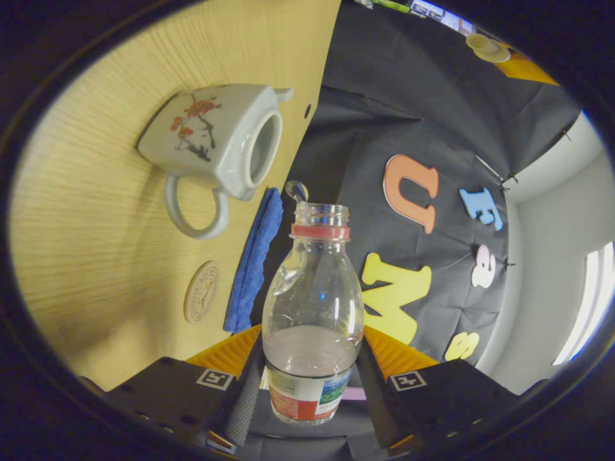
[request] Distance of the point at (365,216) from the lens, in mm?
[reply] ~722mm.
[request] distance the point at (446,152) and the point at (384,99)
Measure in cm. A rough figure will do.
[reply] ~37cm.
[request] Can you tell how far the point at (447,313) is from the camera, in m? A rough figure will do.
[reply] ~0.65m.
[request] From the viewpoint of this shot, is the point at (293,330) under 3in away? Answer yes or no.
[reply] No.
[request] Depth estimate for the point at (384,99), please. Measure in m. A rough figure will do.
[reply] ~0.69m.
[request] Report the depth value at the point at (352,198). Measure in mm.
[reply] ~726mm.
